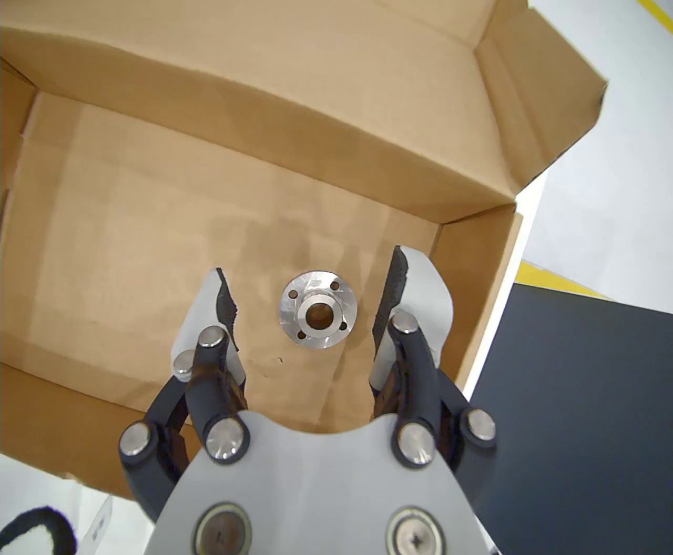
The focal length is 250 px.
The range from the camera to the spot at pixel (477, 421) is 0.069 m.
From the lens, the spot at pixel (441, 201) is about 0.155 m away.
From the viewpoint of this photo, the spot at pixel (240, 346) is 0.188 m away.
As the crow flies, the spot at pixel (441, 201) to the spot at pixel (477, 421) is 0.125 m.
The distance from the camera to the spot at pixel (550, 444) is 0.547 m.
In this image, the depth of the spot at pixel (335, 302) is roughly 0.163 m.
As the crow flies, the spot at pixel (438, 215) to the spot at pixel (335, 302) is 0.095 m.
